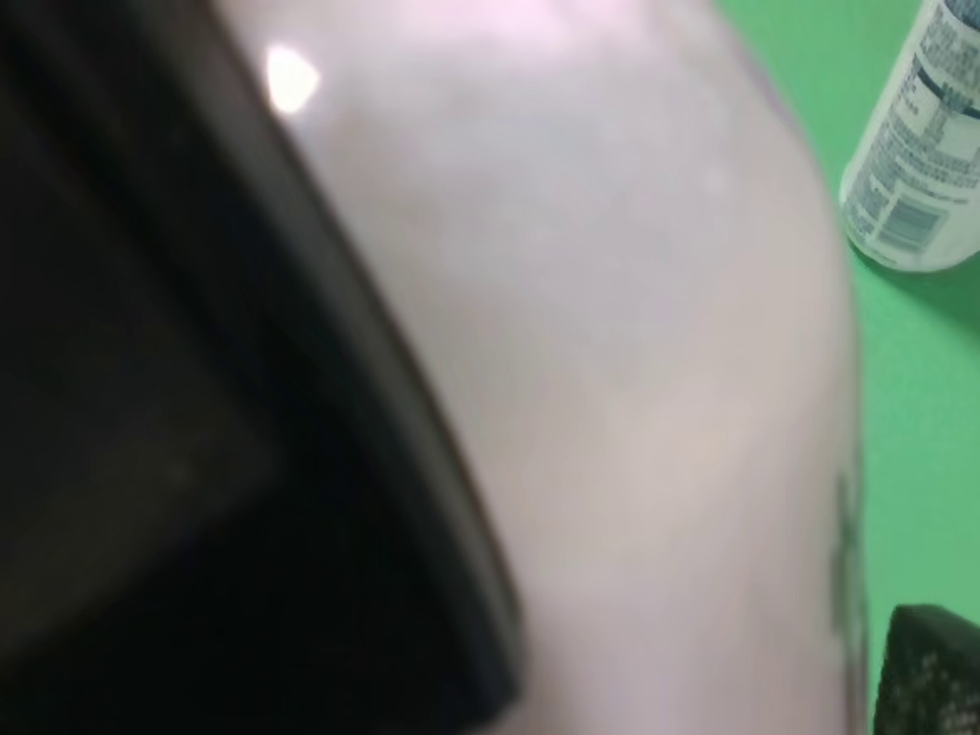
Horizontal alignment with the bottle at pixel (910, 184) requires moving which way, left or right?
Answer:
right
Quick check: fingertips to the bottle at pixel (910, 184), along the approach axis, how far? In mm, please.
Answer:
191 millimeters
